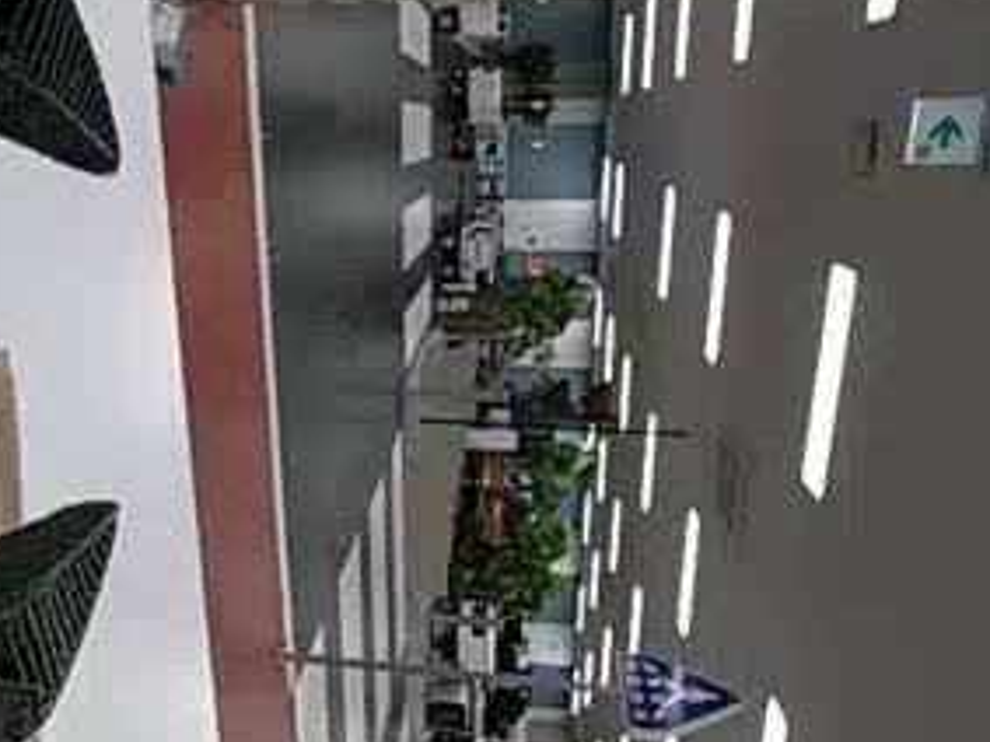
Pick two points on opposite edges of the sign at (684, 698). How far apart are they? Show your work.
Physical size: about 48.8 cm
Opposite edges: (624, 698), (739, 698)
Apparent size = 739 - 624 = 115 px
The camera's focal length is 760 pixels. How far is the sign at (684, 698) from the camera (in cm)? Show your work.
Distance from the camera = focal length * physical size / apparent size = 760 * 48.8 / 115 = 322.5 cm
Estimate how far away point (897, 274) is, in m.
3.310
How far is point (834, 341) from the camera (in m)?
3.905
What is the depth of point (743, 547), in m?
5.365
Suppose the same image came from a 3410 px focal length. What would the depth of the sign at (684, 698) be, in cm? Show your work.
Distance from the camera = focal length * physical size / apparent size = 3410 * 48.8 / 115 = 1447.0 cm
